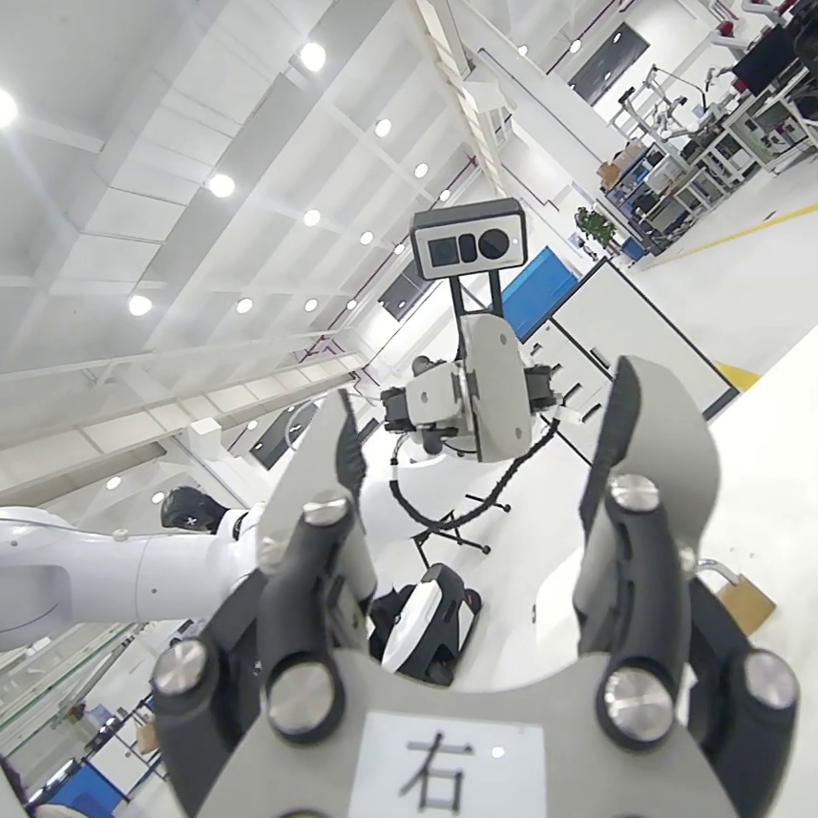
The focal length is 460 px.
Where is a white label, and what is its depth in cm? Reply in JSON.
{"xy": [426, 774], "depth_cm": 5.0}
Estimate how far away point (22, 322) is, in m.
3.668
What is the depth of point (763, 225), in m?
3.900
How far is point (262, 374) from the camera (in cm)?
688.7
